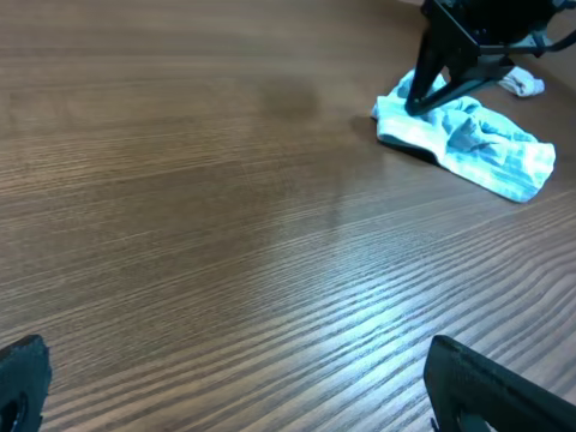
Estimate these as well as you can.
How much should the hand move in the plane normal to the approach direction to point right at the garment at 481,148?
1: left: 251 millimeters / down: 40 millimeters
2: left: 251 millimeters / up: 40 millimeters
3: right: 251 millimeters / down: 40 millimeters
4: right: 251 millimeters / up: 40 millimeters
3
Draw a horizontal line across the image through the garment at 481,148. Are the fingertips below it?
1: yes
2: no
1
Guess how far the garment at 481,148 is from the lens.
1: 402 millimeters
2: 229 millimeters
1
